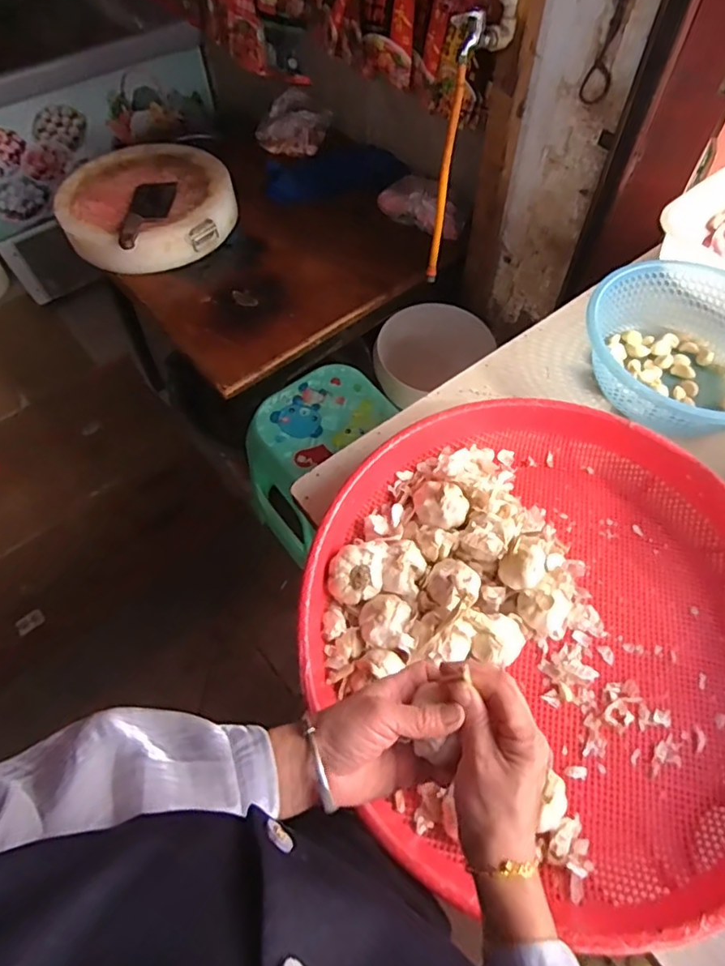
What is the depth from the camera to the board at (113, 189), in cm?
137.4
